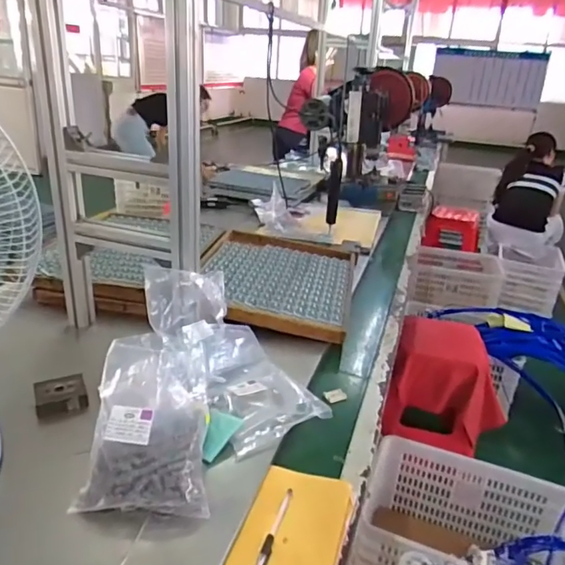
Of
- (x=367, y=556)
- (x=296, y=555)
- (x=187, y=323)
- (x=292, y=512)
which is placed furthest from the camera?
(x=367, y=556)

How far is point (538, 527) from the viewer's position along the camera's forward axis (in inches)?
57.39

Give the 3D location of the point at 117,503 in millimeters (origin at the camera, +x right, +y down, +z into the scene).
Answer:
(-213, 286, 639)

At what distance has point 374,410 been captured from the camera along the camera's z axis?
0.91m

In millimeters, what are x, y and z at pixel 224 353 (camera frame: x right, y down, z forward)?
(-112, 138, 958)

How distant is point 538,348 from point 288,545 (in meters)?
1.93

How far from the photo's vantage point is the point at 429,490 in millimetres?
1587

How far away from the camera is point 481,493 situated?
1520 millimetres

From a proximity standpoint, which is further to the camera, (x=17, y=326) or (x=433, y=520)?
(x=433, y=520)

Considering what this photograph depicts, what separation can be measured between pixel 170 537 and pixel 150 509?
0.223ft

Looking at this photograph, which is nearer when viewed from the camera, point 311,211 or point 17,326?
point 17,326

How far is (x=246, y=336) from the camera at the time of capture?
1.02 metres

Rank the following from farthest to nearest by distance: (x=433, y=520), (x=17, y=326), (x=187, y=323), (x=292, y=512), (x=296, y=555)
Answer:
(x=433, y=520), (x=17, y=326), (x=187, y=323), (x=292, y=512), (x=296, y=555)

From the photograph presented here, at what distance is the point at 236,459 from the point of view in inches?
29.45

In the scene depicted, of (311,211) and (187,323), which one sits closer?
(187,323)

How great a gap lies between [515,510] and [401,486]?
34.0 centimetres

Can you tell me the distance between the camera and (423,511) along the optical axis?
161.4 cm

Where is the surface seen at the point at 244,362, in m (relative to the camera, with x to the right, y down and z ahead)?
(-0.077, 0.160, 0.988)

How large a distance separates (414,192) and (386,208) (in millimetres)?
228

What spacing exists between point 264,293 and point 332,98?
157.0 cm

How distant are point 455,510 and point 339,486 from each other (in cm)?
104.0

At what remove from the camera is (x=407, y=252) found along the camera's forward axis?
5.976 feet

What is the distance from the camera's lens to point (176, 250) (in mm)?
939
